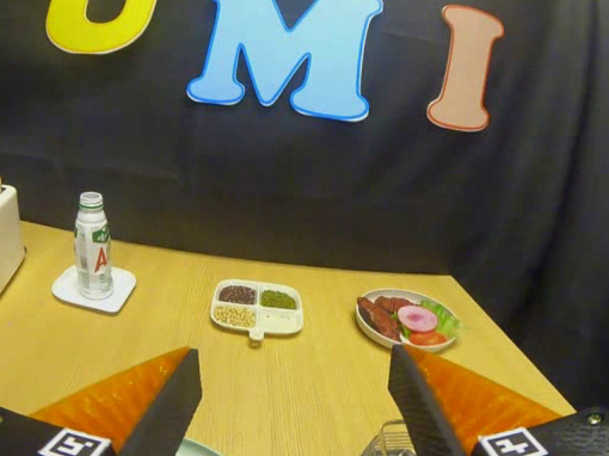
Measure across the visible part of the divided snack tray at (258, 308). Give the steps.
Real size ~ 15.9 cm
Edge pixels: (210, 310), (303, 310)
Apparent size = 303 - 210 = 93 px
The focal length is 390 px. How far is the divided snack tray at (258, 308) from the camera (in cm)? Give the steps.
Depth = focal length * real size / apparent size = 390 * 15.9 / 93 = 66.7 cm
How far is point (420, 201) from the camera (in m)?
0.795
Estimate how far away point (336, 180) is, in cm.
77.3
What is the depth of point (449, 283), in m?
0.850
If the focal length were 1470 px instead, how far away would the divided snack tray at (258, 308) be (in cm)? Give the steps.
Depth = focal length * real size / apparent size = 1470 * 15.9 / 93 = 251.3 cm
